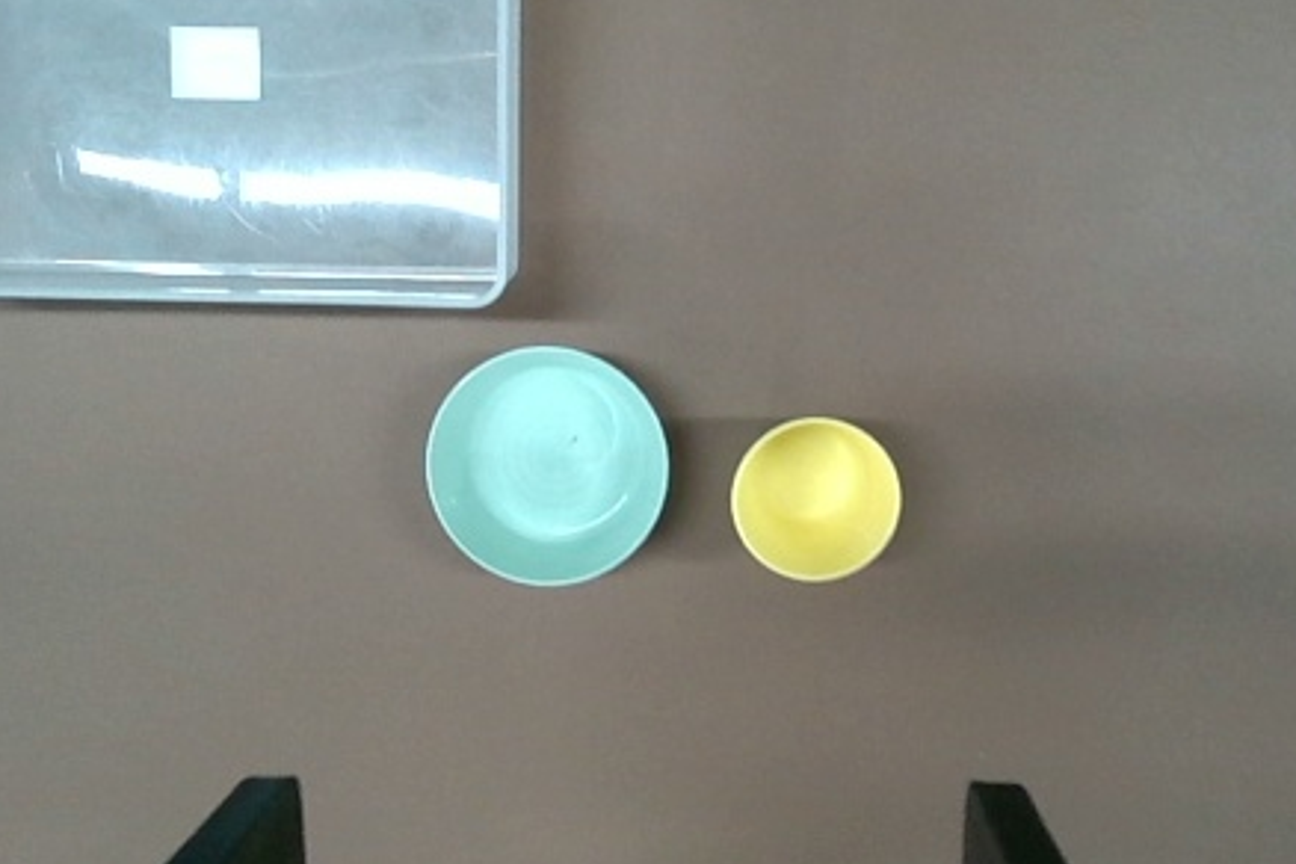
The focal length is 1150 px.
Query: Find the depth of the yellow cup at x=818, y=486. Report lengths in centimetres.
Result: 60.3 cm
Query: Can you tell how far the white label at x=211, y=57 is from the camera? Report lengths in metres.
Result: 0.580 m
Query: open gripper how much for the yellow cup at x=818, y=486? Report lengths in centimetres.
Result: 8.1 cm
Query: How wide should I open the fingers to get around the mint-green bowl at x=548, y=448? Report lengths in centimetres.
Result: 12.2 cm
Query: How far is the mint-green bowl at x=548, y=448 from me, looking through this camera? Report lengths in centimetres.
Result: 60.7 cm
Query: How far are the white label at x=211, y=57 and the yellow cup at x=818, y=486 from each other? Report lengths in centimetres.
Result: 38.1 cm
